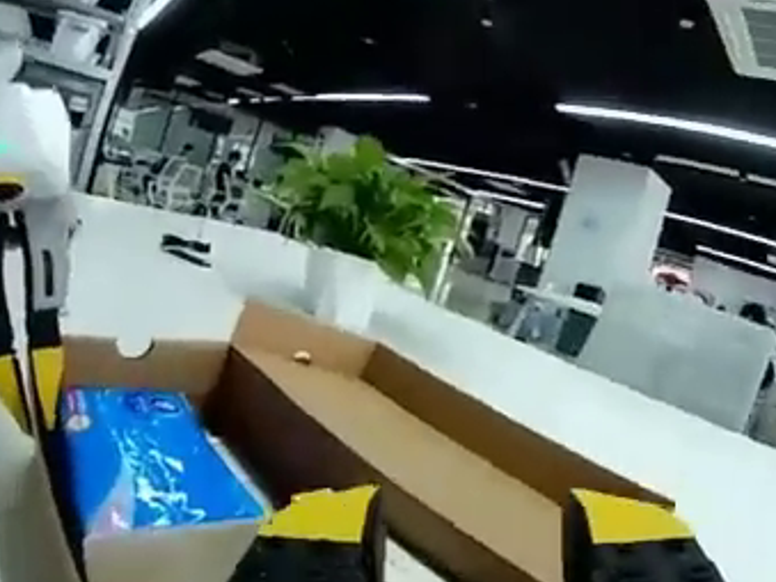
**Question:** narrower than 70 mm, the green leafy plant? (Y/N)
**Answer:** N

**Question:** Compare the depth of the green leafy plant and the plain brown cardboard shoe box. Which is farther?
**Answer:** The green leafy plant is more distant.

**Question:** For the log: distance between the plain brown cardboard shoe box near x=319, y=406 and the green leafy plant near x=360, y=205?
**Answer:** My estimate is 542 mm.

